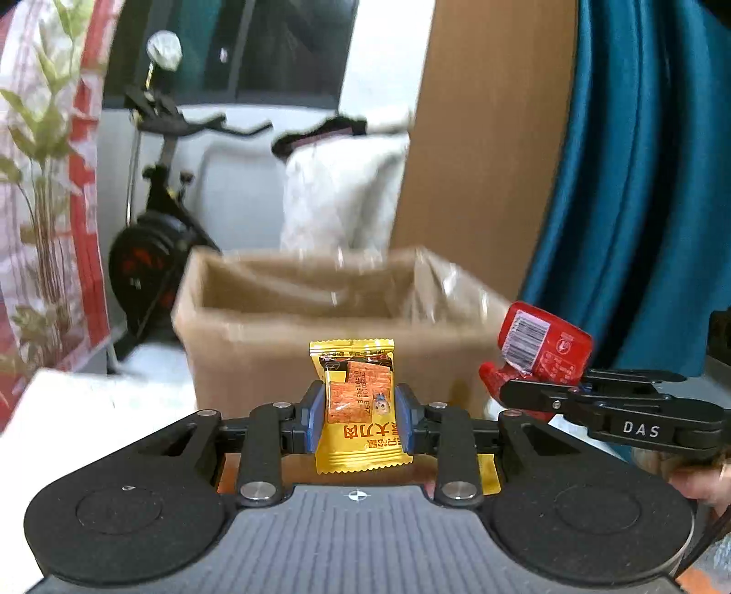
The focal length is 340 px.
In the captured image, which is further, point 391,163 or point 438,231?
point 391,163

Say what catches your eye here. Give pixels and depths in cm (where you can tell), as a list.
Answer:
- blue curtain (639,183): 43.0 cm
- exercise bike (155,220): 101.2 cm
- open cardboard box (315,329)
- small yellow packet (355,407): 13.1 cm

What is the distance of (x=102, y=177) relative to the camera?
3.401ft

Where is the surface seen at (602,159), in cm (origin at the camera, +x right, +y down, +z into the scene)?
(48.8, -29.7, 50.6)

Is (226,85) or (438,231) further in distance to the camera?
(226,85)

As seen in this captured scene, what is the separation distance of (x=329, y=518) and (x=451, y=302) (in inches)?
13.81

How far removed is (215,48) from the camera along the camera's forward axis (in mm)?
1121

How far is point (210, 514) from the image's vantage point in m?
0.05

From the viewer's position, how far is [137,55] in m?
1.01

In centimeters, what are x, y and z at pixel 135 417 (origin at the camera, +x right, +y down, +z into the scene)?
(-29.5, 14.5, 36.6)

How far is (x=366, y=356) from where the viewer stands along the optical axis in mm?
137

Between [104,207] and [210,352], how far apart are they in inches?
54.74

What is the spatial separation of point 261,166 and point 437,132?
2.732 feet

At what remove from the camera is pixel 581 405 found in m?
0.16

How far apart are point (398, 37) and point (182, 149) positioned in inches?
37.90

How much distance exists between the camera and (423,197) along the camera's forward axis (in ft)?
2.08

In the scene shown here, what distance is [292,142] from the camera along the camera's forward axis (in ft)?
3.01

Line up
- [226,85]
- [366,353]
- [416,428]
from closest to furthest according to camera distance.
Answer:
[416,428] < [366,353] < [226,85]
